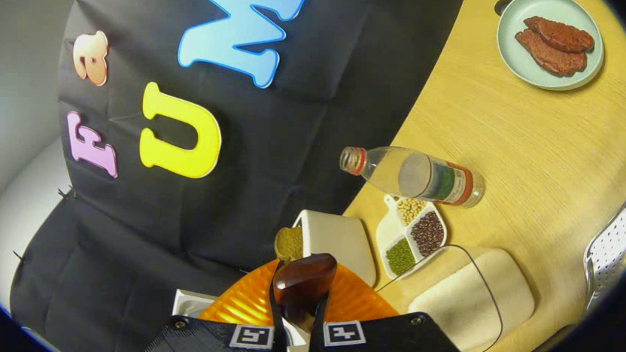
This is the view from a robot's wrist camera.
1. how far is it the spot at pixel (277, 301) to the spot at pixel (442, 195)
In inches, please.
10.1 in
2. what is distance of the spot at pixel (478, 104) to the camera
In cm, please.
32.6 cm
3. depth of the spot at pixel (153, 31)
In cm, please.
48.4 cm
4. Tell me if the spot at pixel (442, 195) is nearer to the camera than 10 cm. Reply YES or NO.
NO
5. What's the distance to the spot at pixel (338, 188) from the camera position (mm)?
769 mm
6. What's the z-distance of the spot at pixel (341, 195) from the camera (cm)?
78.5 cm
